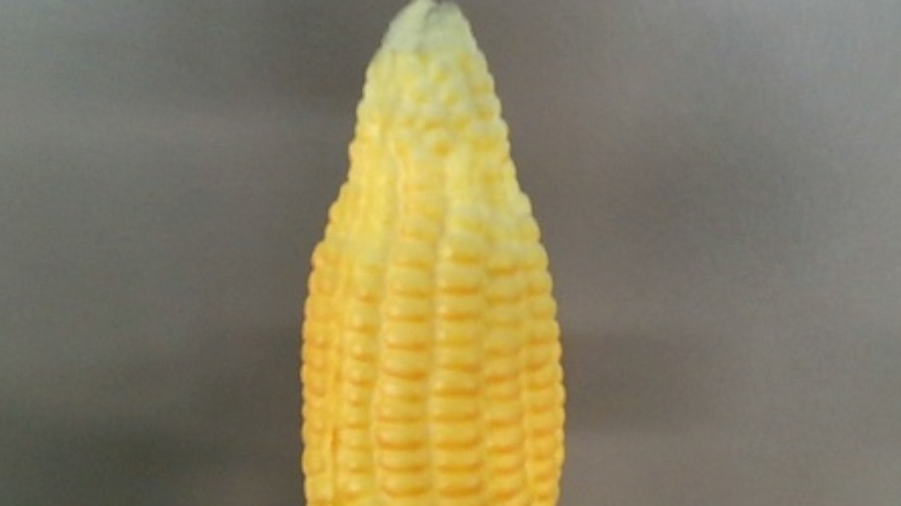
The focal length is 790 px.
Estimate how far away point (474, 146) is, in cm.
12.1
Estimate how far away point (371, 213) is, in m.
0.12
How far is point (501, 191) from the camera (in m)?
0.12
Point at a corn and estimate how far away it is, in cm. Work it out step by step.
Location: (430, 339)
Edge pixels: (304, 369), (559, 363)
Size in pixels = √((559 - 304)² + (369 - 363)²) = 255 px
Physical size ≈ 4.1 cm
Depth = focal length · physical size / size in pixels = 790 · 4.1 / 255 = 12.7 cm
